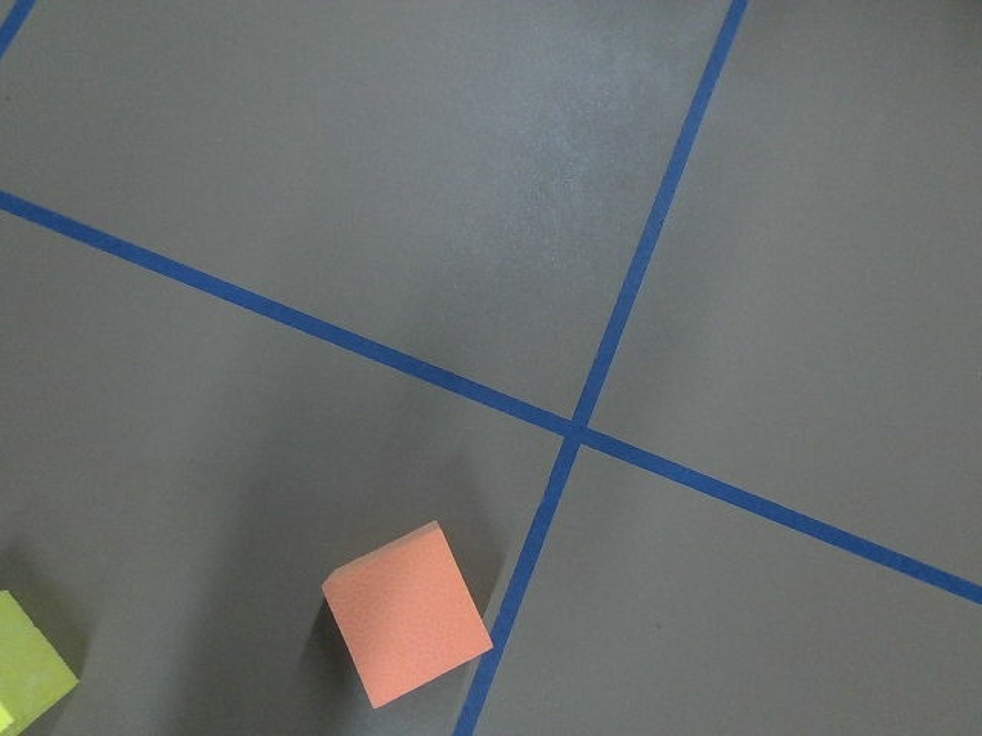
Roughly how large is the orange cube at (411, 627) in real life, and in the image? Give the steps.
True size ≈ 6.3 cm
Opposite edges: (374, 552), (436, 677)
Size in the image = √((436 − 374)² + (677 − 552)²) = 140 px
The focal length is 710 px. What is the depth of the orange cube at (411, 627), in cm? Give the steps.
Distance = focal length × true size / size in the image = 710 × 6.3 / 140 = 31.9 cm
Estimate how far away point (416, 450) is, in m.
0.398
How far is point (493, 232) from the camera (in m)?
0.422
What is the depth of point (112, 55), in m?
0.419
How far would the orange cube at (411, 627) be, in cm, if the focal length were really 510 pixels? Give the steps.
Distance = focal length × true size / size in the image = 510 × 6.3 / 140 = 22.9 cm
